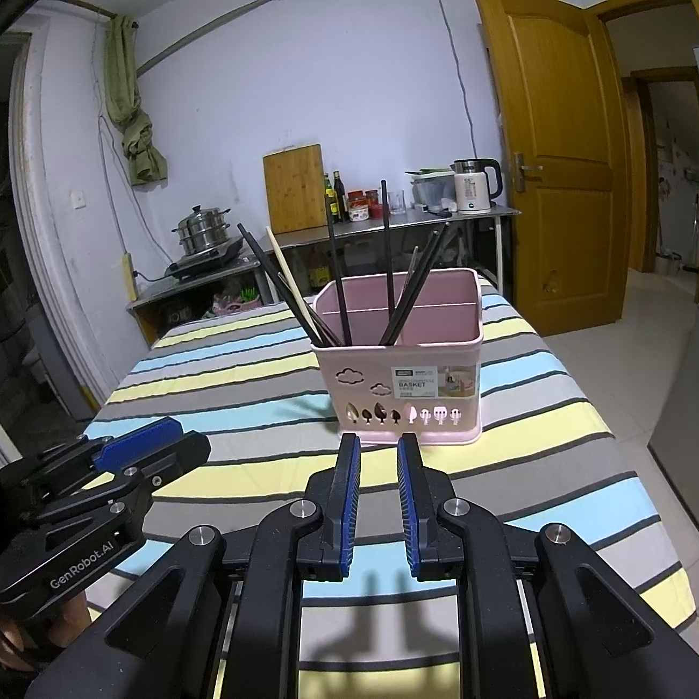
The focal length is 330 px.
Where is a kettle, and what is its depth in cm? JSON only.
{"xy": [475, 195], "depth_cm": 118.9}
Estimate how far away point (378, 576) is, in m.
0.205
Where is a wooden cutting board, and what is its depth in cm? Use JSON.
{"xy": [292, 173], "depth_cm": 144.5}
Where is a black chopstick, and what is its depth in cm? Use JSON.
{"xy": [290, 301], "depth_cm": 28.1}
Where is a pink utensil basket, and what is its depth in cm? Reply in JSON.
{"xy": [421, 384], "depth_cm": 27.5}
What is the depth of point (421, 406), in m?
0.289
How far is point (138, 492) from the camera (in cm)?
10.2
